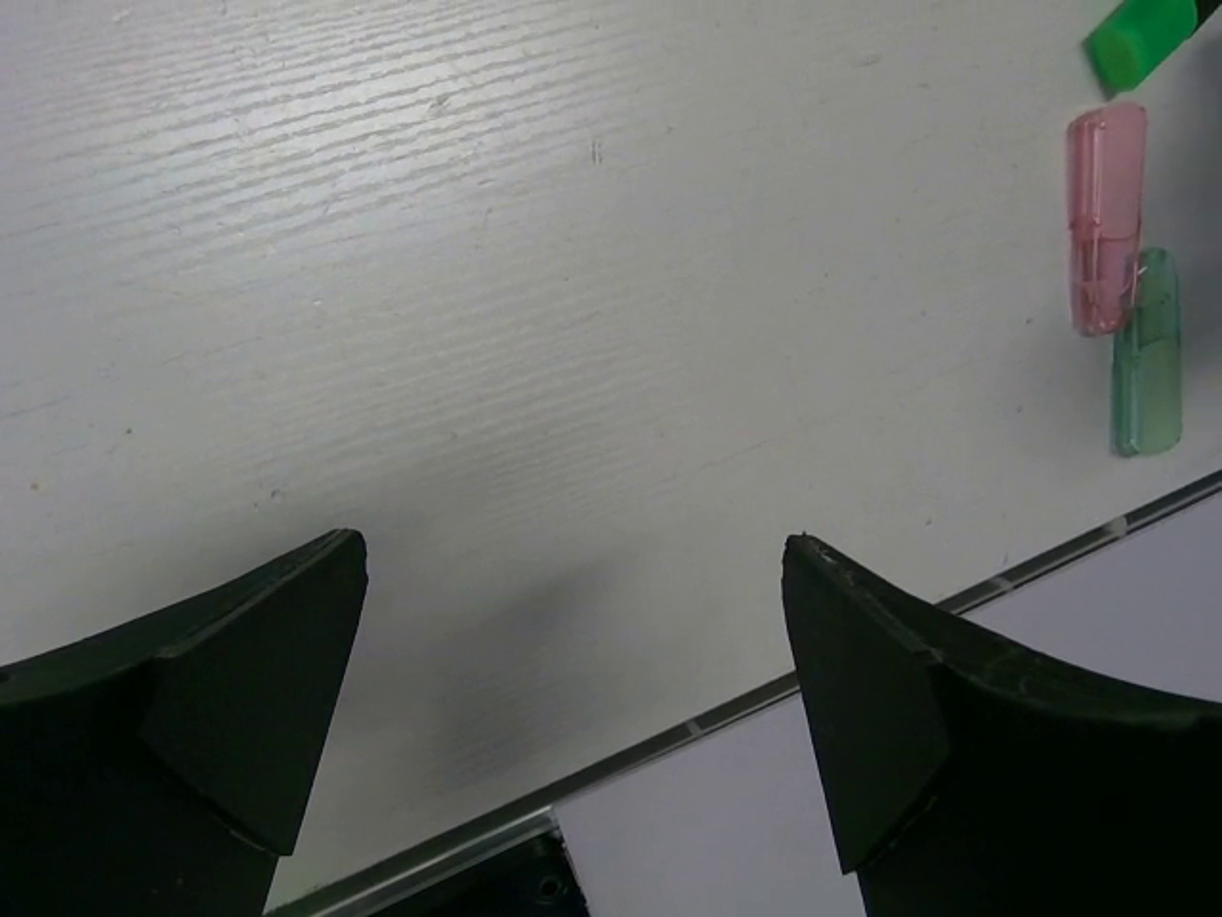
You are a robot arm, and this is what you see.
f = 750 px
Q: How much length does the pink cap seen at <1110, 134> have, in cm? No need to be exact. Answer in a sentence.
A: Judging from the image, the pink cap seen at <1110, 134> is about 9 cm long.
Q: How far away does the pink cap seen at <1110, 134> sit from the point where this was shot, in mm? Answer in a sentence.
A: Looking through the camera, the pink cap seen at <1110, 134> is about 278 mm away.
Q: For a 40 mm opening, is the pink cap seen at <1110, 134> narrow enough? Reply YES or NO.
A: YES
